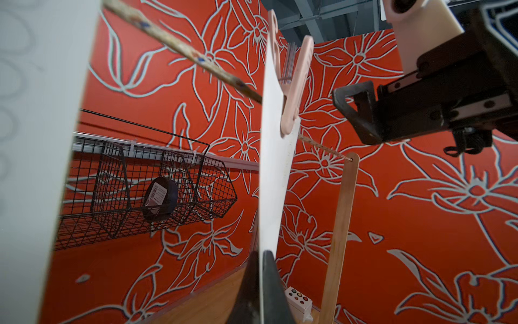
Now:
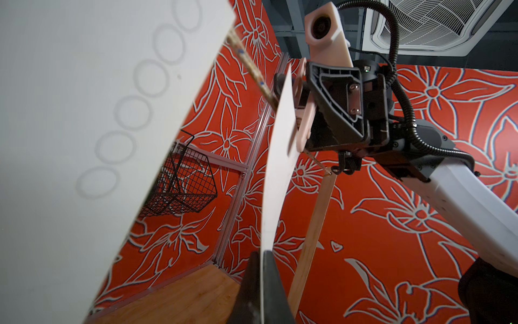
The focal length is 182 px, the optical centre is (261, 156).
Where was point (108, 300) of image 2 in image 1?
[156, 305]
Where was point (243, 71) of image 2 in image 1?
[250, 72]
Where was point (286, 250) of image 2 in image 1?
[320, 246]
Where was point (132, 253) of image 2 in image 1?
[171, 261]
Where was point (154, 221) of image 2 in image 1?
[186, 230]
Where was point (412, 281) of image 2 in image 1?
[476, 270]
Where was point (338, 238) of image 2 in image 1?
[376, 228]
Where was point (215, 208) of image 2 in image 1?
[243, 211]
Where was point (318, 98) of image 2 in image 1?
moved
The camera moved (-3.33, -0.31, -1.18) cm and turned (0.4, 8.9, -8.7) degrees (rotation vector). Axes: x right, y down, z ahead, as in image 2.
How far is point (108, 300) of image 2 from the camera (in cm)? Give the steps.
Same point in image 1: (156, 305)
Lens distortion: small, but non-square pixels can throw off triangulation
Depth by eye: about 44.3 cm
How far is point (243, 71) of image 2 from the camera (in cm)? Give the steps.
Same point in image 1: (250, 72)
Lens distortion: small, but non-square pixels can throw off triangulation
Depth by eye: about 66.0 cm
